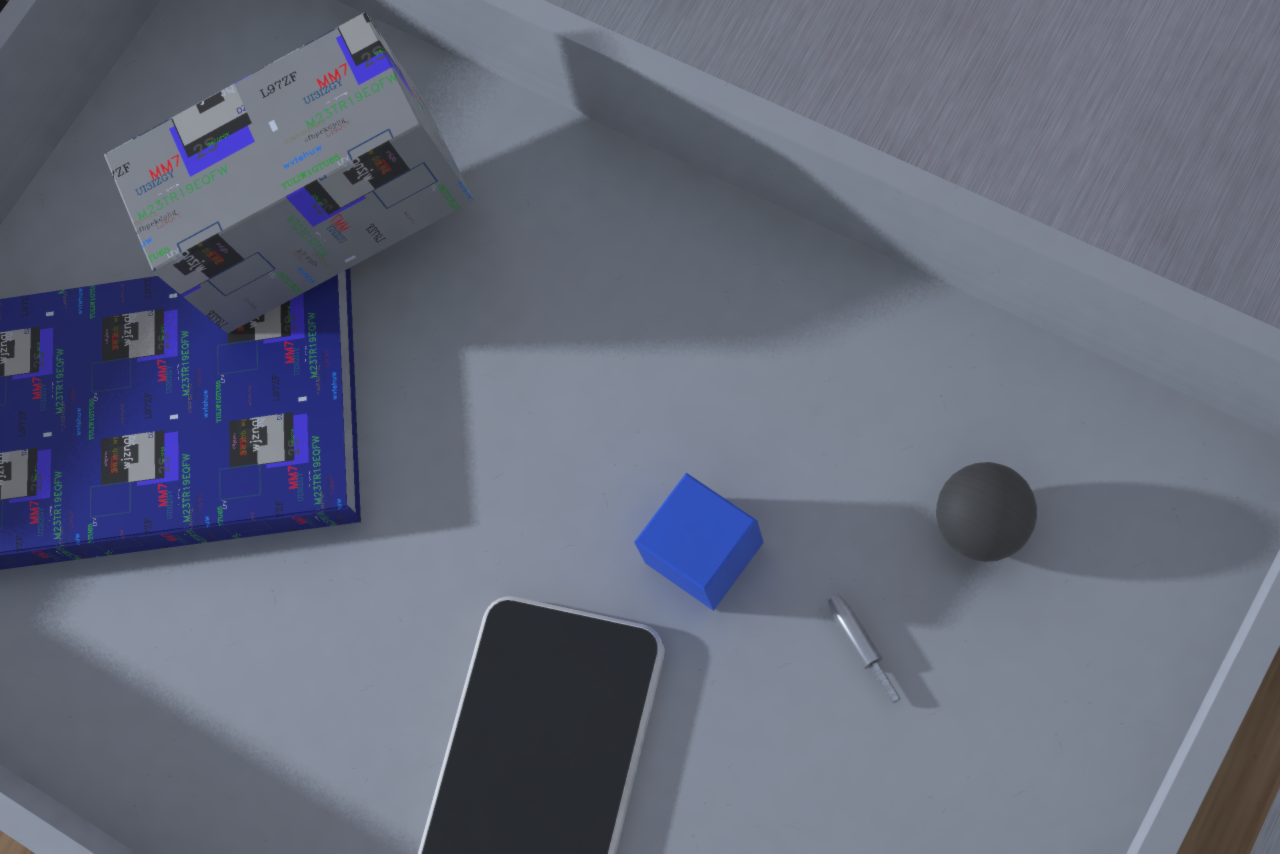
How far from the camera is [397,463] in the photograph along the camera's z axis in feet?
2.631

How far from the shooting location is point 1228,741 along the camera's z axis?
645 millimetres

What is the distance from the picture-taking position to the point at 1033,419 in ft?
2.521

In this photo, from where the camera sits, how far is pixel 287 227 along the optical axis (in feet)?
2.481

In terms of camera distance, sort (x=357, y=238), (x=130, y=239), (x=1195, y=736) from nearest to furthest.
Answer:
(x=1195, y=736) → (x=357, y=238) → (x=130, y=239)

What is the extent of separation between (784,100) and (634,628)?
1.053m

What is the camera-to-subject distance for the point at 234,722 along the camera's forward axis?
77.4cm

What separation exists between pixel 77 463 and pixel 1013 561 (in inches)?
15.80

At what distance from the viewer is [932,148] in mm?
1686

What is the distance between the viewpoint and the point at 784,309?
0.800m

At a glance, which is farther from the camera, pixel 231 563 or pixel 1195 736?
pixel 231 563

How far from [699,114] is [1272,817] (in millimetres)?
939

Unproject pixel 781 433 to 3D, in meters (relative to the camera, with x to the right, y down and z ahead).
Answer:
(0.060, 0.003, 0.782)

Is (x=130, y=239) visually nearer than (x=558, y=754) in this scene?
No

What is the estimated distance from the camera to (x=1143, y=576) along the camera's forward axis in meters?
0.740

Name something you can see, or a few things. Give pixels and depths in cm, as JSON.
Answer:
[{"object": "ball", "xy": [986, 511], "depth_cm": 71.8}, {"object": "box", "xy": [288, 176], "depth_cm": 73.9}]

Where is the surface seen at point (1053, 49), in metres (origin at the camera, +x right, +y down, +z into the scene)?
(0.382, -0.349, 1.701)

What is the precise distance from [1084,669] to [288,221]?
14.50 inches
